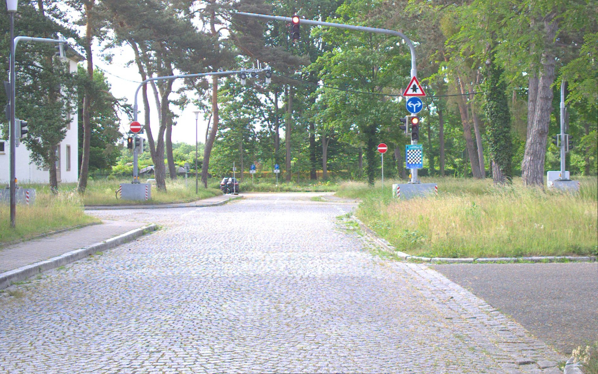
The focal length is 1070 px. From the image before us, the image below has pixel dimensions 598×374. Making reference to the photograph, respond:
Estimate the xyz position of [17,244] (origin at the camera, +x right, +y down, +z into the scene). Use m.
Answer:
(-5.57, 1.21, 21.26)

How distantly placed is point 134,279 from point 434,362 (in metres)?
7.43

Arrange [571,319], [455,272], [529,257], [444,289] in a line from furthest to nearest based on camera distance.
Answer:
[529,257] → [455,272] → [444,289] → [571,319]

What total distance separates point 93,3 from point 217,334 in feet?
153

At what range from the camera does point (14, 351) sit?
9.36 m

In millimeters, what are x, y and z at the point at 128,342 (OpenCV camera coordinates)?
(-1500, 1412, 9496)

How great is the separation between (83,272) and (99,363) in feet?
27.7

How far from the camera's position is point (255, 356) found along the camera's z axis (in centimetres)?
888

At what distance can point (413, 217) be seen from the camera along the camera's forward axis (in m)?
23.7

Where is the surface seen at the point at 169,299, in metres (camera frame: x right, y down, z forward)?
(-1.53, 1.39, 12.80)

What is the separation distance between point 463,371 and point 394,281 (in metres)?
6.63

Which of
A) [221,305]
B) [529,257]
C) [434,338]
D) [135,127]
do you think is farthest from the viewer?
[135,127]

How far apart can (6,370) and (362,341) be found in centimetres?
320

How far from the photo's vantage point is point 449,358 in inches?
355

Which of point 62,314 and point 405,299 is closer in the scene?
point 62,314

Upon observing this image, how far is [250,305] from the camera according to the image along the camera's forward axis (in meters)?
12.1

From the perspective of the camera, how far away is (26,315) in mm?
11836

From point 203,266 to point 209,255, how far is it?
2169 millimetres

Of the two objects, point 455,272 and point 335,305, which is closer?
point 335,305

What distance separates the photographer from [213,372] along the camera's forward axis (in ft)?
26.9

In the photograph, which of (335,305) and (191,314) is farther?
(335,305)

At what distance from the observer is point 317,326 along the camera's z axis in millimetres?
10629

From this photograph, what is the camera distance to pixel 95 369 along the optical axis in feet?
27.5
